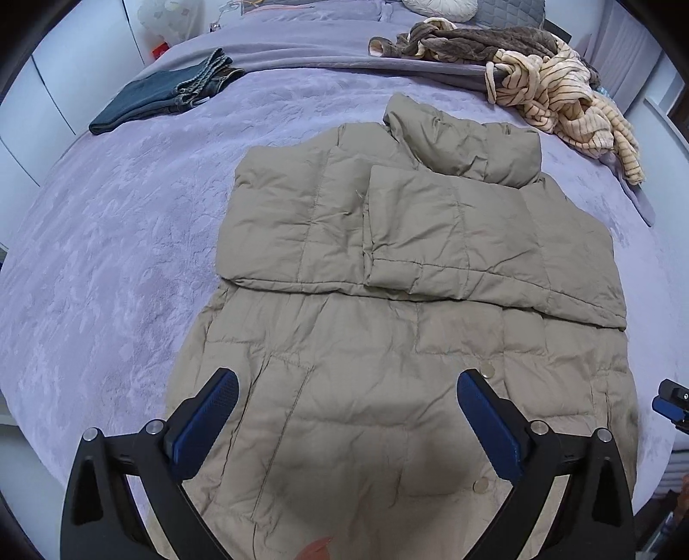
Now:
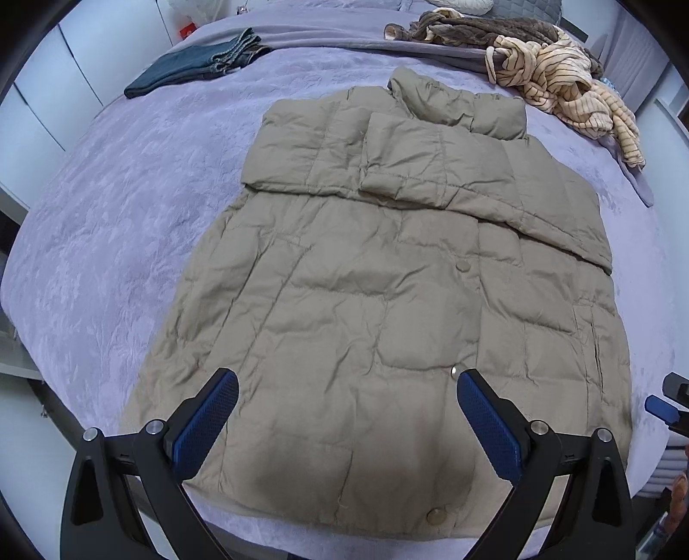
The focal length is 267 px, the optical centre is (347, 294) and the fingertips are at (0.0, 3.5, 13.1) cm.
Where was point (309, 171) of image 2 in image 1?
[300, 260]
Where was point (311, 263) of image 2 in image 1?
[318, 394]
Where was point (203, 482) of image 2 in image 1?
out of view
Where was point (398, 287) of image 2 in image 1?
[421, 417]
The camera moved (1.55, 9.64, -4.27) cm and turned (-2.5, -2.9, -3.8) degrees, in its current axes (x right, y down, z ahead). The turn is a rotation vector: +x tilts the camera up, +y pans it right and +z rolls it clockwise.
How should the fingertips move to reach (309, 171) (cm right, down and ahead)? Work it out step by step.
Same point in image 1: (300, 260)
Lens distortion: too large to triangulate
Estimated depth ≈ 27.8 cm
Right of the camera ≈ -4.3 cm
Down from the camera ≈ -14.0 cm
Offset = (right, down, depth) − fingertips = (-4.3, -14.0, 27.8) − (0.0, 3.5, 13.1) = (-4.3, -17.5, 14.7) cm
Would the fingertips close on that exact spot? no
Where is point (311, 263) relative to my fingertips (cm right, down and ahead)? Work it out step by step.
Same point in image 1: (318, 394)
Lens distortion: small
With the camera's turn undone = (318, 394) rotated by (2.5, 2.9, 3.8) degrees = (326, 379)
Parallax in y = 379 − 263 = 116 px
Pixels from centre = 379 − 294 = 85 px
Depth = (focal length × move down − pixels from centre × move ahead) / parallax = (267 × 9.64 − 85 × (-4.27)) / 116 = (2573.88 − (-362.95)) / 116 = 2936.83 / 116 = 25.3 cm
Right of the camera = (x − centre x) × depth / focal length = (311 − 347) × 25.3 / 267 = -3.4 cm
Down from the camera = (y − centre y) × depth / focal length = (263 − 294) × 25.3 / 267 = -2.9 cm
Offset = (right, down, depth) − fingertips = (-3.4, -2.9, 25.3) − (0.0, 3.5, 13.1) = (-3.4, -6.4, 12.2) cm
Would the fingertips close on that exact spot? no
